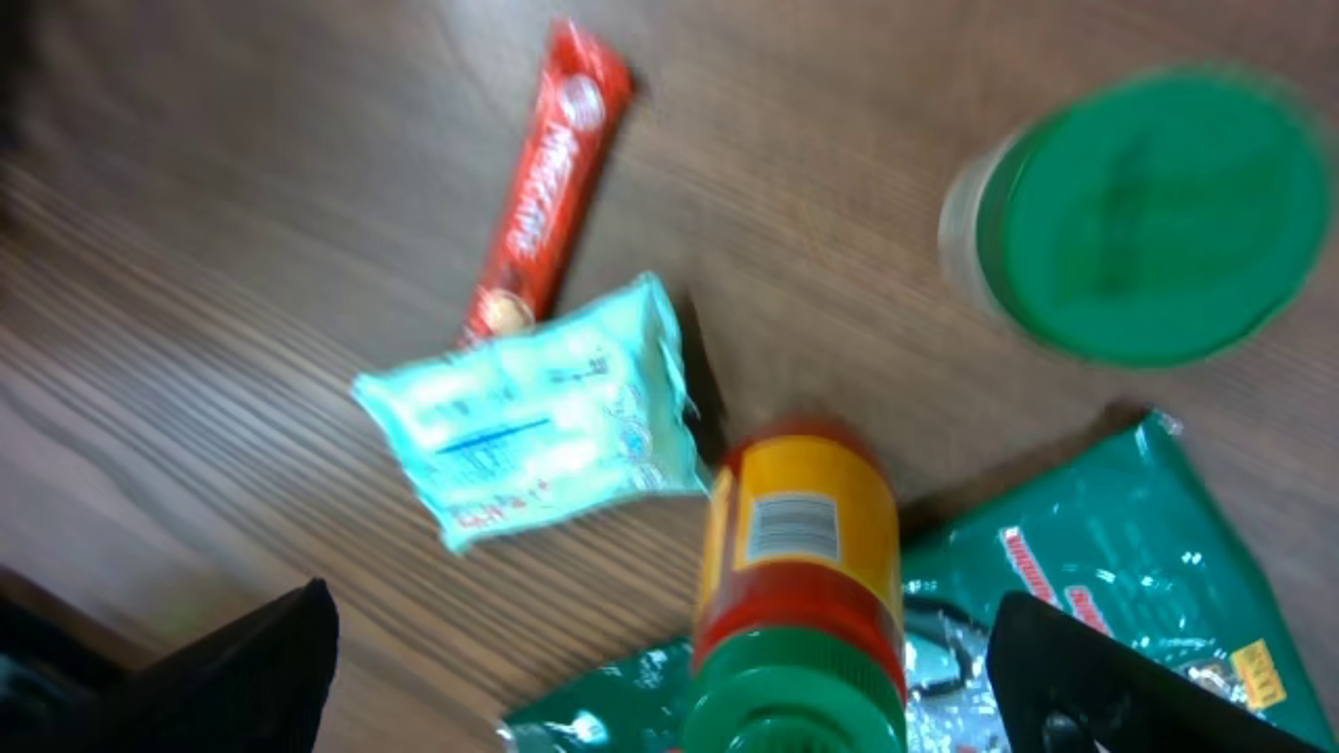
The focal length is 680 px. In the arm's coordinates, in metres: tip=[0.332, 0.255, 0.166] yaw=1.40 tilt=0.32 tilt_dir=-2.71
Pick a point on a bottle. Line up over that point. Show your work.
Bottle: at (798, 634)
Spot straight below the gripper: (746, 391)
Error right in the picture ≈ 0.020 m
Error up in the picture ≈ -0.019 m
Picture right, in the arm's axes = (cos(yaw), sin(yaw)) = (cos(1.40), sin(1.40)) = (0.170, 0.985)
Picture up, in the arm's axes = (-sin(yaw), cos(yaw)) = (-0.985, 0.170)
Move = error right × picture right + error up × picture up = 0.020 × (0.170, 0.985) + (-0.019) × (-0.985, 0.170) = (0.022, 0.016) m
Goal = tip + move = (0.332, 0.255) + (0.022, 0.016) = (0.354, 0.271) m
Length of the move = √(0.022² + 0.016²) = 0.027 m
Already lined up (within 0.02 m)? 0.027 ≥ 0.02, so no
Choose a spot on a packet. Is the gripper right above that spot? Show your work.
Packet: at (532, 421)
Spot straight below the gripper: (746, 391)
Error right in the picture ≈ -0.076 m
Error up in the picture ≈ -0.009 m
Picture right, in the arm's axes = (cos(yaw), sin(yaw)) = (cos(1.40), sin(1.40)) = (0.170, 0.985)
Picture up, in the arm's axes = (-sin(yaw), cos(yaw)) = (-0.985, 0.170)
Move = error right × picture right + error up × picture up = -0.076 × (0.170, 0.985) + (-0.009) × (-0.985, 0.170) = (-0.004, -0.076) m
Goal = tip + move = (0.332, 0.255) + (-0.004, -0.076) = (0.328, 0.179) m
Length of the move = √((-0.004)² + (-0.076)²) = 0.076 m
Lined up (within 0.02 m)? 0.076 ≥ 0.02, so no
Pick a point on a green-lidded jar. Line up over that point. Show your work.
Green-lidded jar: at (1132, 222)
Spot straight below the gripper: (746, 391)
Error right in the picture ≈ 0.091 m
Error up in the picture ≈ 0.059 m
Picture right, in the arm's axes = (cos(yaw), sin(yaw)) = (cos(1.40), sin(1.40)) = (0.170, 0.985)
Picture up, in the arm's axes = (-sin(yaw), cos(yaw)) = (-0.985, 0.170)
Move = error right × picture right + error up × picture up = 0.091 × (0.170, 0.985) + 0.059 × (-0.985, 0.170) = (-0.043, 0.100) m
Goal = tip + move = (0.332, 0.255) + (-0.043, 0.100) = (0.289, 0.355) m
Length of the move = √((-0.043)² + 0.100²) = 0.109 m
Already lined up (within 0.02 m)? 0.109 ≥ 0.02, so no
